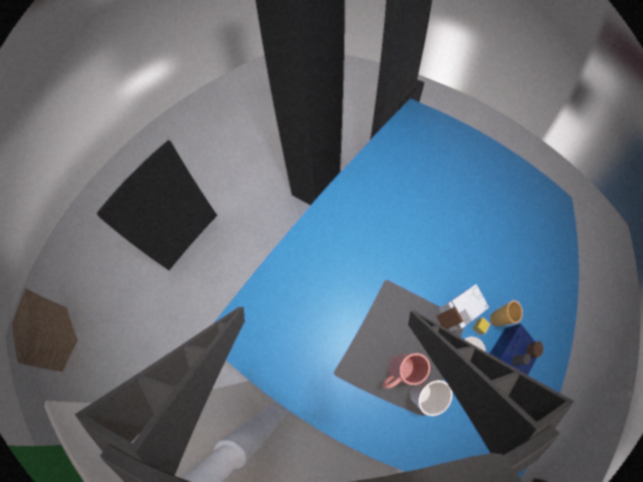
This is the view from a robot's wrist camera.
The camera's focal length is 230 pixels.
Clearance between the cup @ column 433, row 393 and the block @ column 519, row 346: 6.9 inches
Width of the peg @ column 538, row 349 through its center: 1.8 inches
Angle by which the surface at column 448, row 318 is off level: 79 degrees
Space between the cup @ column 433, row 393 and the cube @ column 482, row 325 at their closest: 7.7 inches
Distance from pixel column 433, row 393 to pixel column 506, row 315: 10.8 inches
